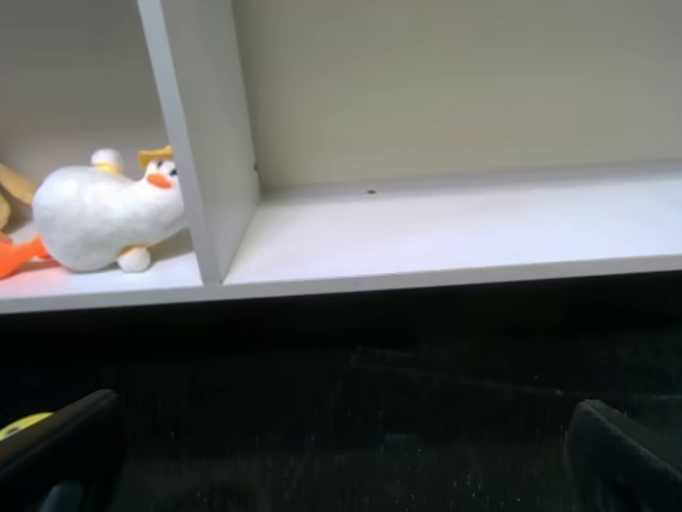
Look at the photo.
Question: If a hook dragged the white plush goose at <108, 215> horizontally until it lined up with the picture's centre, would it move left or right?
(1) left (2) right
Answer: (2) right

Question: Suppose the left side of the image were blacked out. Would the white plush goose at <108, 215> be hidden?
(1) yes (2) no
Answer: (1) yes

